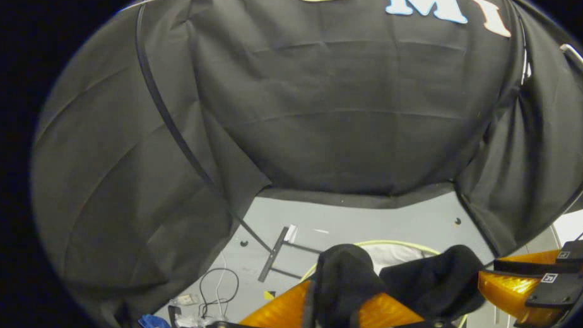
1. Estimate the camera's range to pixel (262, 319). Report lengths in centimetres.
Pixel (262, 319) sits about 6.6 centimetres away.
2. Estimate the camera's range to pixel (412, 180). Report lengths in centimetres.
Pixel (412, 180) sits about 84.1 centimetres away.
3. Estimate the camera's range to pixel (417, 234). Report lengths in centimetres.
Pixel (417, 234) sits about 72.1 centimetres away.
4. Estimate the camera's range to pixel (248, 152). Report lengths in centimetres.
Pixel (248, 152) sits about 94.3 centimetres away.
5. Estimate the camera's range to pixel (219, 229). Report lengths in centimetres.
Pixel (219, 229) sits about 91.2 centimetres away.
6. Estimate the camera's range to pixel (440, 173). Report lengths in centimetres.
Pixel (440, 173) sits about 77.1 centimetres away.
